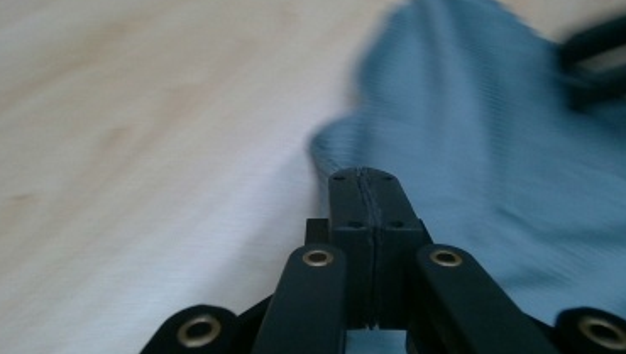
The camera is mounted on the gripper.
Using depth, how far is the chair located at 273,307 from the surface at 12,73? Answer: This photo doesn't show any chair.
